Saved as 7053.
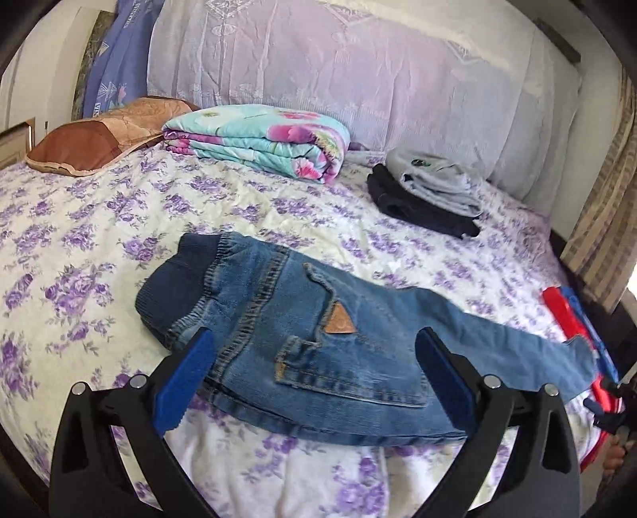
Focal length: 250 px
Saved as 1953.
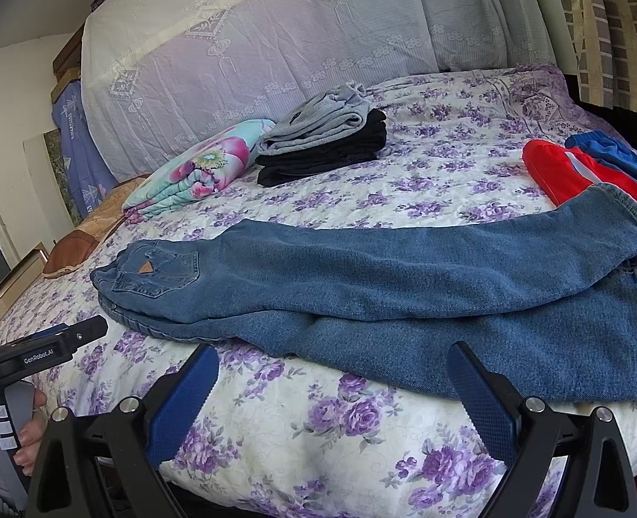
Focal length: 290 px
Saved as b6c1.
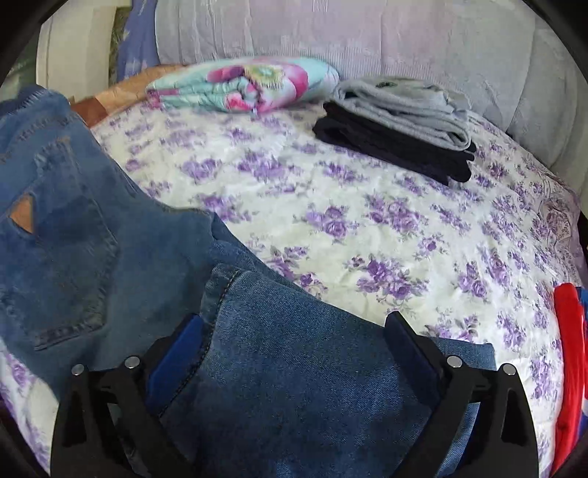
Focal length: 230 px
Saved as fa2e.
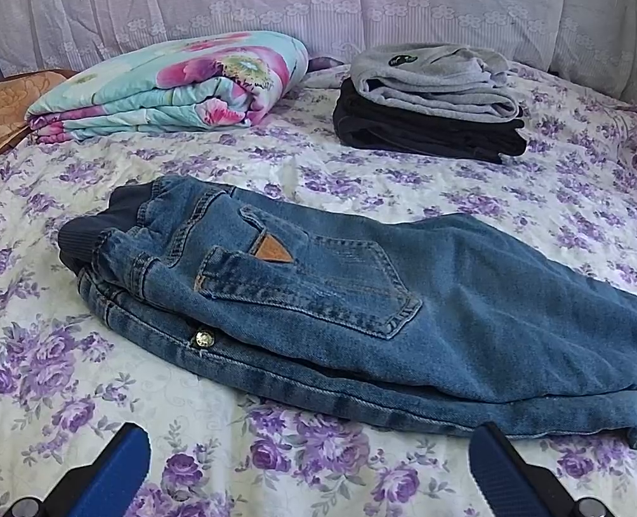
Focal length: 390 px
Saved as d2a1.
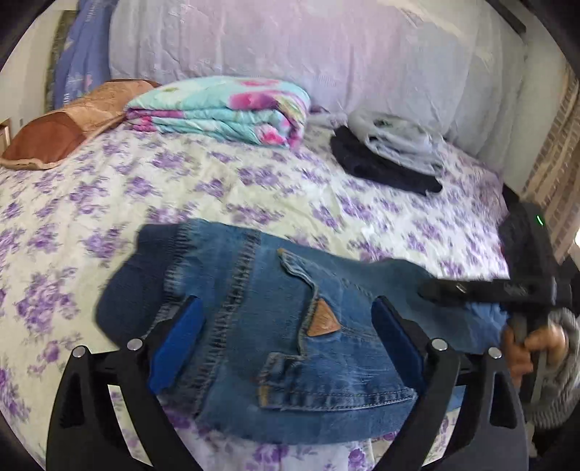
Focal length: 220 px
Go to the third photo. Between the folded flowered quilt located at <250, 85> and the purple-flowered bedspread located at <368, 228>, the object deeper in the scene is the folded flowered quilt.
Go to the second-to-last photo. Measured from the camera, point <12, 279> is 0.242 m away.
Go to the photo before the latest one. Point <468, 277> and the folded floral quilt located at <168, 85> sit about 0.506 m from each other.
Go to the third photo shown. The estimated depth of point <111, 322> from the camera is 0.102 m.
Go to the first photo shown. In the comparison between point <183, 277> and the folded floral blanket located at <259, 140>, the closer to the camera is point <183, 277>.
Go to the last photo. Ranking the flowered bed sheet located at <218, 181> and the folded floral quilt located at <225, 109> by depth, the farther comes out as the folded floral quilt.
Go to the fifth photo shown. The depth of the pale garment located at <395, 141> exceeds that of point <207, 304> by 0.305 m.
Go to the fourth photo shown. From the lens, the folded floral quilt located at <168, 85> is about 0.523 m away.
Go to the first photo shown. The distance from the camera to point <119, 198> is 0.264 m.
